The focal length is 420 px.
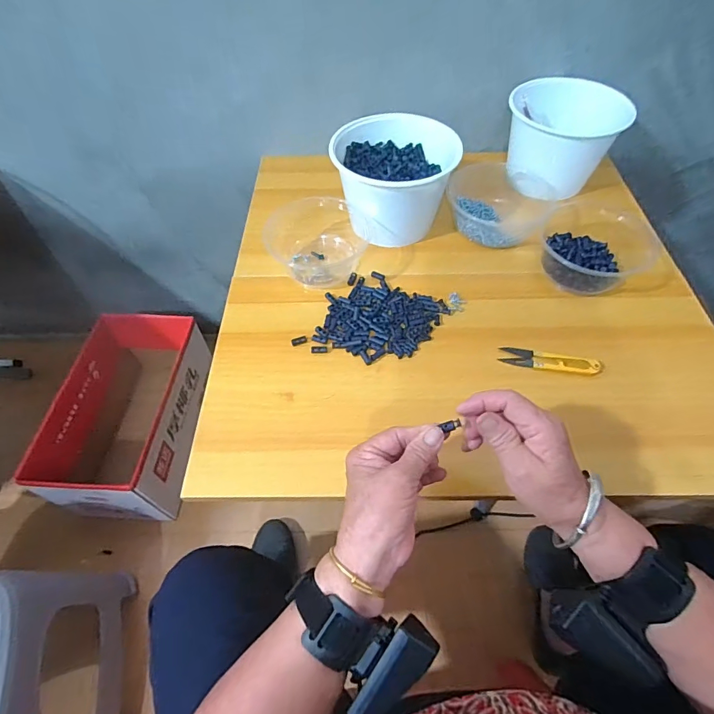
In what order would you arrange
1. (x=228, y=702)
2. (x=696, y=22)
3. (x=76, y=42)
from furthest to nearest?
(x=76, y=42) → (x=696, y=22) → (x=228, y=702)

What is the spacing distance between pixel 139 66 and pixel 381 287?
20.45 inches

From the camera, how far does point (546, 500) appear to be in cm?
28.9

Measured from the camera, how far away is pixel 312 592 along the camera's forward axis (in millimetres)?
282

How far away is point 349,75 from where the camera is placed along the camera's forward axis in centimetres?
62.2

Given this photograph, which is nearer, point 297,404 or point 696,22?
point 297,404

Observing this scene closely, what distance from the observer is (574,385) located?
449 millimetres

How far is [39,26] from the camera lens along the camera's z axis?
1.925 feet

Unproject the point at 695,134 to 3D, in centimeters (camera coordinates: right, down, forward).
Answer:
(52.8, -34.7, 65.8)

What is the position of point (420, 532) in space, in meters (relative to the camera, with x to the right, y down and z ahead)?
(0.126, 0.350, 0.838)

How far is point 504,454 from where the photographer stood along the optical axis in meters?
0.304

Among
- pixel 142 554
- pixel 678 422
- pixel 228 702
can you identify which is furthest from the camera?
pixel 142 554

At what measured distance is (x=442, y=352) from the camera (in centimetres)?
48.1

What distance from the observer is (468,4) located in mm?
539

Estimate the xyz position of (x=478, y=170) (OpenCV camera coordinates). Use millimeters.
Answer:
(179, -274, 619)

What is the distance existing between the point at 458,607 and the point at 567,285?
602mm

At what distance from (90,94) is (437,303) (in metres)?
0.632

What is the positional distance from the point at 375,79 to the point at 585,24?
0.281 meters

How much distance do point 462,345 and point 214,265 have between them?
63.4 cm

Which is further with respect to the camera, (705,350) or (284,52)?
(284,52)

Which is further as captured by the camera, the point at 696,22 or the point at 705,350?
the point at 696,22

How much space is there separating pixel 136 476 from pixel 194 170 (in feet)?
1.785

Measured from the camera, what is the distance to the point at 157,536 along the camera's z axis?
834 mm
